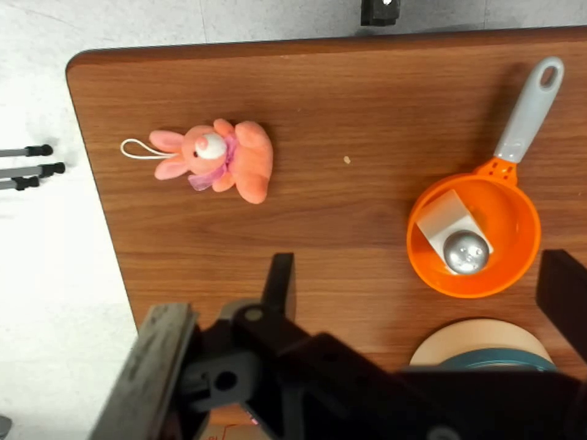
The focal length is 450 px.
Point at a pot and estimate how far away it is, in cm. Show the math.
Location: (479, 337)
Opposite edges: (421, 343), (543, 345)
Apparent span = sqrt((543 - 421)^2 + (345 - 343)^2) = 122 px
Actual span: about 9.6 cm
Distance from the camera = focal length * actual span / apparent span = 450 * 9.6 / 122 = 35.4 cm
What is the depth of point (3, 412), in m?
1.53
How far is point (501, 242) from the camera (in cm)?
32.1
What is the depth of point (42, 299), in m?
1.30
